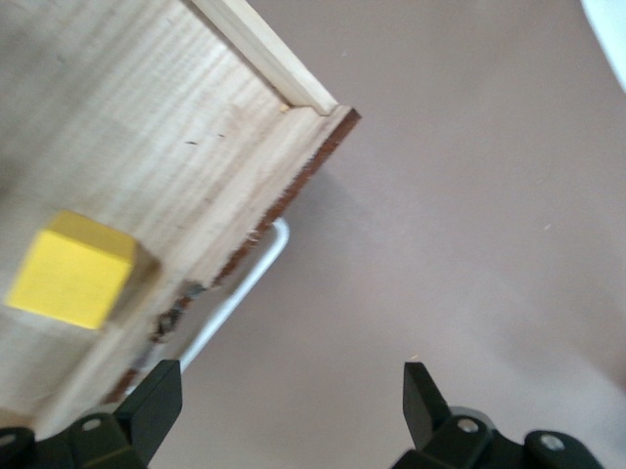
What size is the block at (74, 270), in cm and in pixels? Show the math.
Real span ≈ 6.3 cm
Opposite edges: (54, 318), (96, 222)
Apparent span = √((96 − 54)² + (318 − 222)²) = 105 px
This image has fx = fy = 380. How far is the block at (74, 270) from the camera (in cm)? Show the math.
Distance = focal length × real span / apparent span = 380 × 6.3 / 105 = 22.8 cm
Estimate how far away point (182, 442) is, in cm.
45.0
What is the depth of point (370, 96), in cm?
41.5
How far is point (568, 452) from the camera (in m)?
0.09
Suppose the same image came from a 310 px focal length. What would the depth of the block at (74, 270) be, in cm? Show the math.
Distance = focal length × real span / apparent span = 310 × 6.3 / 105 = 18.6 cm
